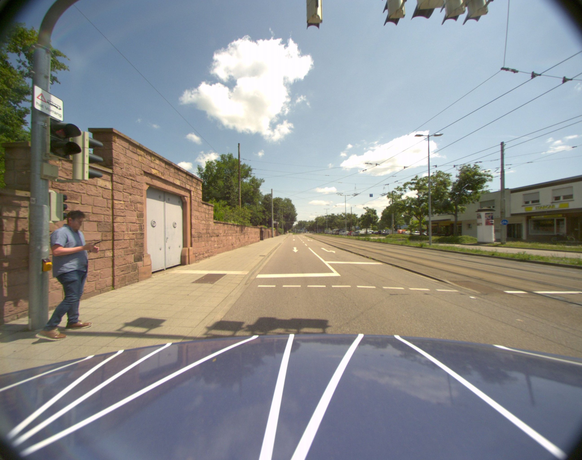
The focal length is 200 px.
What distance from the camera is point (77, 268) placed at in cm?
299

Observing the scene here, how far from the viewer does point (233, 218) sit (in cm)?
1842

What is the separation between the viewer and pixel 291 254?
14.4 meters

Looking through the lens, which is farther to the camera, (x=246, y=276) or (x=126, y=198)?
(x=246, y=276)

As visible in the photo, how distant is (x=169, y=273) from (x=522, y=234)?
133 ft

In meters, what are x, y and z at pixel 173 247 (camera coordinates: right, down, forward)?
(-4.66, 0.60, 7.99)

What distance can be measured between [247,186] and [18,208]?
154ft

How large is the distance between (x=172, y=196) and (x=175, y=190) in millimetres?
298

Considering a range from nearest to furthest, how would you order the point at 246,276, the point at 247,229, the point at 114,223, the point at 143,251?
the point at 114,223, the point at 143,251, the point at 246,276, the point at 247,229

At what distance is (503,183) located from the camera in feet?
70.3

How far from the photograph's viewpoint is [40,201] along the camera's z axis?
3121 mm

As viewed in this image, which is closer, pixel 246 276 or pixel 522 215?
pixel 246 276

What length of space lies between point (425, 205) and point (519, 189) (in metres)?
10.3

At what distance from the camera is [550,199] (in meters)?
22.9

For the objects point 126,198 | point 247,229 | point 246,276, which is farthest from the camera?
point 247,229

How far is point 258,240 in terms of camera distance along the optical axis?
26094 millimetres

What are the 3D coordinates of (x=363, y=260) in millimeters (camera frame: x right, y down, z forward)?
(4158, 1639, 11963)

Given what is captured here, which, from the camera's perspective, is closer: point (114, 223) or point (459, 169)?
point (114, 223)

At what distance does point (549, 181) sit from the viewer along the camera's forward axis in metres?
22.9

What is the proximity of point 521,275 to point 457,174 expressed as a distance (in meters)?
26.8

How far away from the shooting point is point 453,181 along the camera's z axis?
28875 millimetres

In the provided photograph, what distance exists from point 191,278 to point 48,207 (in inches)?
162

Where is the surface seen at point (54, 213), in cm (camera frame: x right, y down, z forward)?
(-380, -29, 326)
